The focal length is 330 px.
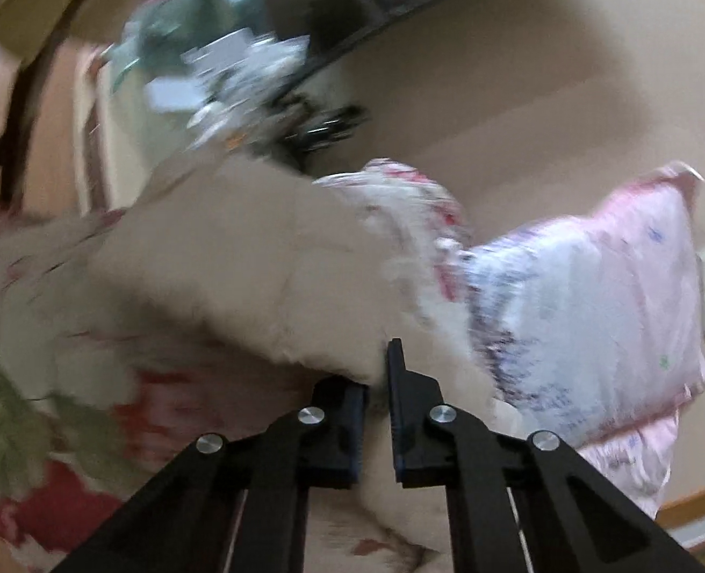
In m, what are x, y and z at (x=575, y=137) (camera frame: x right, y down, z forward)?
(0.376, -0.250, 0.424)

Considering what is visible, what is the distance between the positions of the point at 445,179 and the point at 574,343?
1.158ft

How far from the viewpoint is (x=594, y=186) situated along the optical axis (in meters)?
0.420

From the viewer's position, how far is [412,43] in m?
0.508

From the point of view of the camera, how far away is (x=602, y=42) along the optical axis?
13.27 inches

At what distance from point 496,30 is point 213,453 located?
69.9 cm

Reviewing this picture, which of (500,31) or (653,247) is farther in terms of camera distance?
(500,31)

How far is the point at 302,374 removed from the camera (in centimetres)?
10.4

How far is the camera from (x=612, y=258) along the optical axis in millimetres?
337

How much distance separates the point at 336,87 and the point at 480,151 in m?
0.331

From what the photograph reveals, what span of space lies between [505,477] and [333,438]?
44mm

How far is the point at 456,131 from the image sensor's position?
1.706 feet

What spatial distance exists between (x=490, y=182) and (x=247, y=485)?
565 millimetres

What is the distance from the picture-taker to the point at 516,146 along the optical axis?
0.477 metres

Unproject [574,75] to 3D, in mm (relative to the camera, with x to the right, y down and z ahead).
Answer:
(390, -373, 395)

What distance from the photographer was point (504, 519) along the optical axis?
45 millimetres

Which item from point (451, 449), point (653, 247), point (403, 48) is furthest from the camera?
point (403, 48)

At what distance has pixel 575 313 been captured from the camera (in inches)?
14.40

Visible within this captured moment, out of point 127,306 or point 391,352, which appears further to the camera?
point 391,352

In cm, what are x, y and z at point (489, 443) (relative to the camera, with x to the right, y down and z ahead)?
(3.1, 3.7, 6.7)

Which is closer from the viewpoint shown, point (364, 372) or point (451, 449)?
point (451, 449)

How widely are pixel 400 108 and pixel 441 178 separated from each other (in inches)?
6.31

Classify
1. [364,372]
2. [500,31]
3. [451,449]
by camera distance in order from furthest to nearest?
[500,31], [364,372], [451,449]
